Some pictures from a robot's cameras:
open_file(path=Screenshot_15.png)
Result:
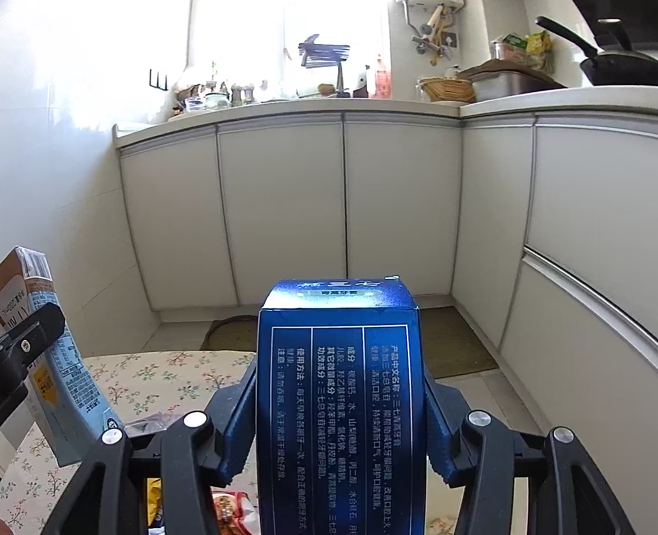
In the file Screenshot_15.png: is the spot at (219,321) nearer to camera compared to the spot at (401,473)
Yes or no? No
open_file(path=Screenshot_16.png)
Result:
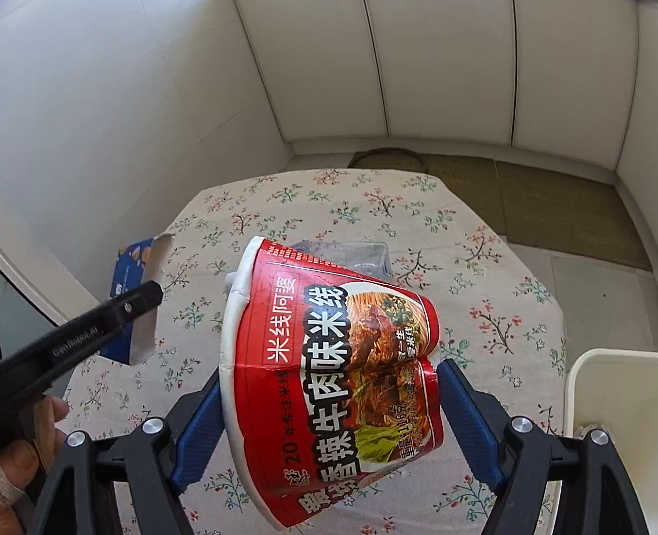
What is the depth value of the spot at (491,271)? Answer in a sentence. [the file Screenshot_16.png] Along the camera's viewing axis, the spot at (491,271) is 293 mm out.
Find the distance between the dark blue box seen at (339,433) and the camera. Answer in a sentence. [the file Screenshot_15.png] In camera coordinates, the dark blue box seen at (339,433) has a depth of 82 mm.
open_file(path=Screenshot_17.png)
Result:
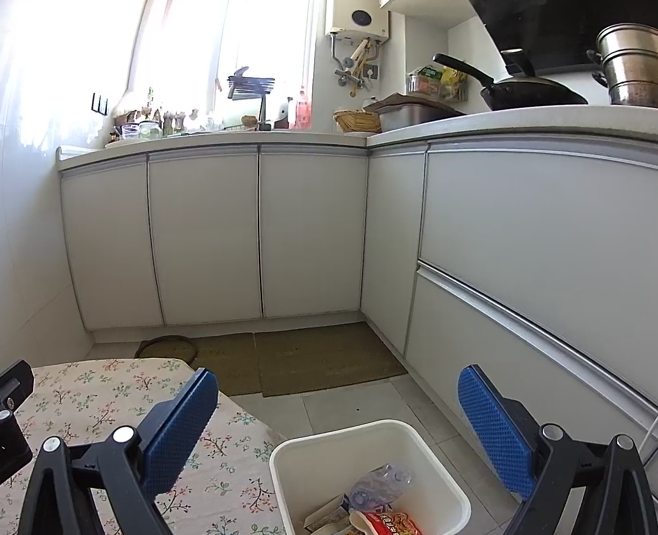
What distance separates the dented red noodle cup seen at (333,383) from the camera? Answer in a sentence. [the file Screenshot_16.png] From the lens, the dented red noodle cup seen at (333,383) is about 96 mm away.
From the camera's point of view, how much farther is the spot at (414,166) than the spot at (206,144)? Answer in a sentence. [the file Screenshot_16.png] The depth of the spot at (414,166) exceeds that of the spot at (206,144) by 167 mm.
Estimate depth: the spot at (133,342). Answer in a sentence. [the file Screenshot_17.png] The camera sees the spot at (133,342) at a depth of 1021 mm.
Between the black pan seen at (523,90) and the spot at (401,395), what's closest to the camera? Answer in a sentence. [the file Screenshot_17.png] Of the black pan seen at (523,90) and the spot at (401,395), the shallower in depth is the black pan seen at (523,90).
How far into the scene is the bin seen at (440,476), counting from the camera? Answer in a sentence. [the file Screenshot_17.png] Measured from the camera, the bin seen at (440,476) is 309 mm away.
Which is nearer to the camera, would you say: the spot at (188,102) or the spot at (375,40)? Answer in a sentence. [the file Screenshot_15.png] Comparing the spot at (188,102) with the spot at (375,40), the nearer to the camera is the spot at (188,102).
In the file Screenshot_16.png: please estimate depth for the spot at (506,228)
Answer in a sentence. The z-distance from the camera to the spot at (506,228) is 649 mm.
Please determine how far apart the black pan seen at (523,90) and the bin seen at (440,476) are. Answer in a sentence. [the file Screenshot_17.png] distance from the black pan seen at (523,90) to the bin seen at (440,476) is roughly 833 mm
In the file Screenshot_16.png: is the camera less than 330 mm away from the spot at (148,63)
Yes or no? No
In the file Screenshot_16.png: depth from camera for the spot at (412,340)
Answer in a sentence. Seen from the camera, the spot at (412,340) lies at a depth of 111 mm.
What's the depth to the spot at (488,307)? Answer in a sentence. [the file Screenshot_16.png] The camera sees the spot at (488,307) at a depth of 259 mm.
